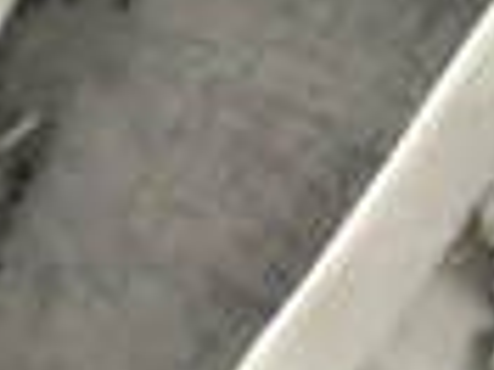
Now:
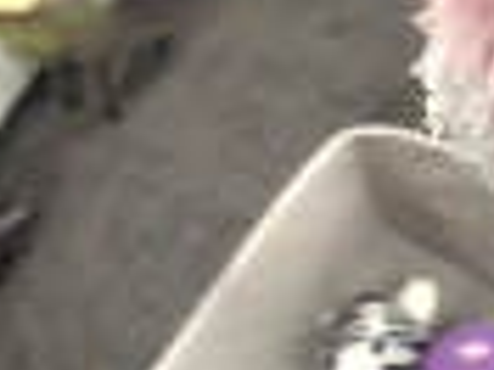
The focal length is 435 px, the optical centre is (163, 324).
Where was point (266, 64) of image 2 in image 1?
out of view
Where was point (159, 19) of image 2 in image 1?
out of view
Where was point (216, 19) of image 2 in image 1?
out of view
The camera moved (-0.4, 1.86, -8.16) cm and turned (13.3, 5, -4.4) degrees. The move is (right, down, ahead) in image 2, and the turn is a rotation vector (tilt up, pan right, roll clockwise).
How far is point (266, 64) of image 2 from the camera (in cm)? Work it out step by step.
Same point in image 1: out of view, so can't triangulate
Estimated depth ~ 154.2 cm
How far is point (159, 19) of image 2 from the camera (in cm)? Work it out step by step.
Same point in image 1: out of view, so can't triangulate
Estimated depth ~ 199.9 cm
